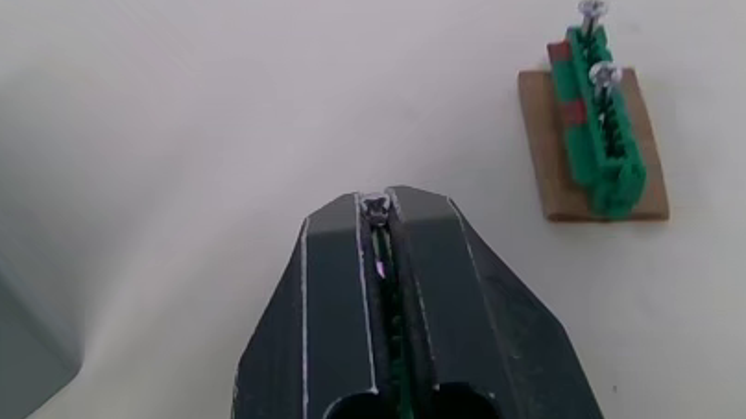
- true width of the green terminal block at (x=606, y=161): 13 millimeters
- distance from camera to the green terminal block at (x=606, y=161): 140 millimeters
